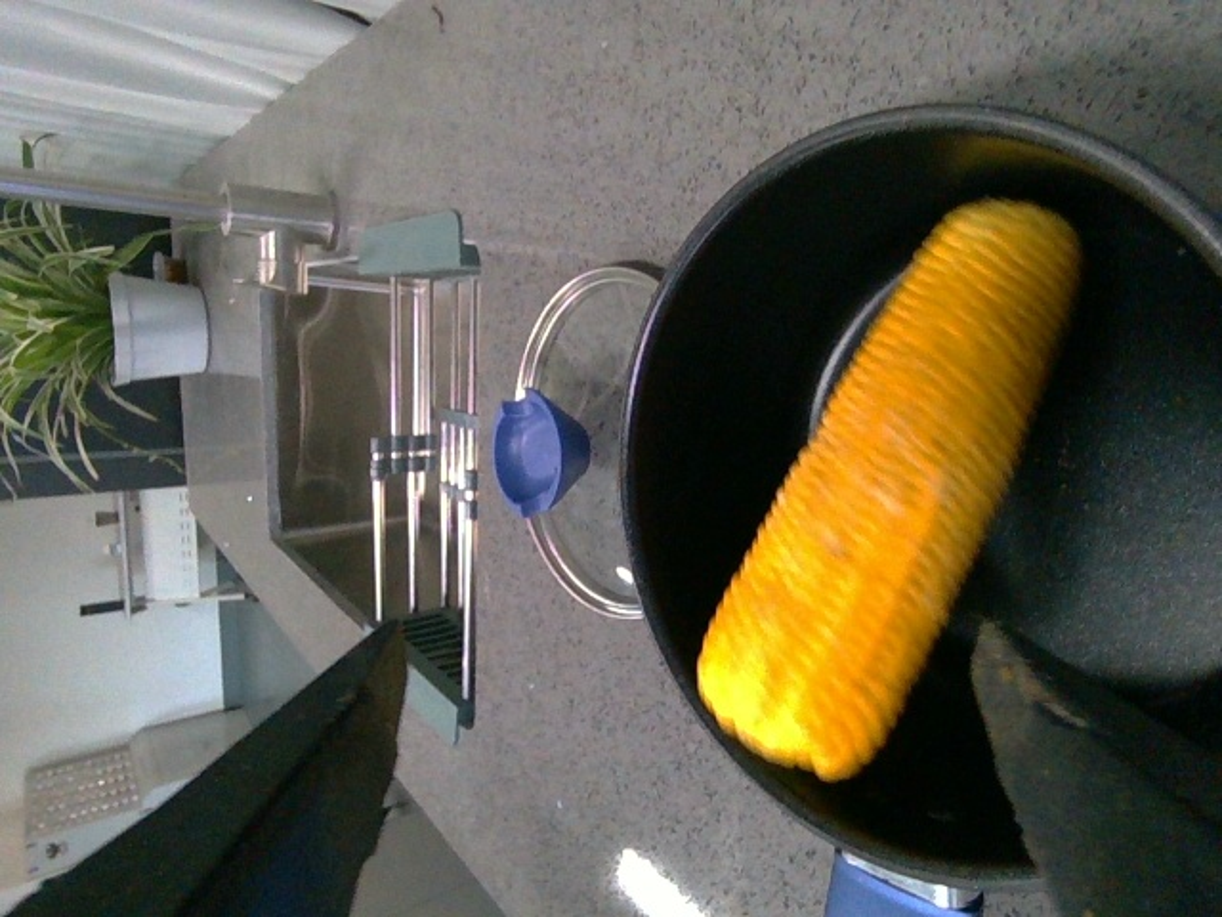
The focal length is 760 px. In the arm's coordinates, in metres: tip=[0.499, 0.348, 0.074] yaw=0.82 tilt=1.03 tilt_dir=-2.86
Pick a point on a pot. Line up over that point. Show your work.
Pot: pixel (1100, 558)
Where the gripper would land: (1150, 540)
Error right in the image ≈ -0.011 m
Error up in the image ≈ -0.006 m
Image right, in the arm's axes = (cos(yaw), sin(yaw)) = (cos(0.82), sin(0.82)) = (0.682, 0.731)
Image up, in the arm's axes = (-sin(yaw), cos(yaw)) = (-0.731, 0.682)
Move = error right × image right + error up × image up = -0.011 × (0.682, 0.731) + (-0.006) × (-0.731, 0.682) = (-0.003, -0.012) m
Target = tip + move = (0.499, 0.348) + (-0.003, -0.012) = (0.496, 0.336) m
Distance to move = √((-0.003)² + (-0.012)²) = 0.012 m
Lined up already (within 0.02 m)? 0.012 < 0.02, so yes
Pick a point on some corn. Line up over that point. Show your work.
Corn: pixel (829, 619)
Where the gripper would land: (1150, 540)
Error right in the image ≈ -0.040 m
Error up in the image ≈ -0.018 m
Image right, in the arm's axes = (cos(yaw), sin(yaw)) = (cos(0.82), sin(0.82)) = (0.682, 0.731)
Image up, in the arm's axes = (-sin(yaw), cos(yaw)) = (-0.731, 0.682)
Move = error right × image right + error up × image up = -0.040 × (0.682, 0.731) + (-0.018) × (-0.731, 0.682) = (-0.014, -0.042) m
Target = tip + move = (0.499, 0.348) + (-0.014, -0.042) = (0.485, 0.306) m
Distance to move = √((-0.014)² + (-0.042)²) = 0.044 m
Lined up already (within 0.02 m)? 0.044 ≥ 0.02, so no
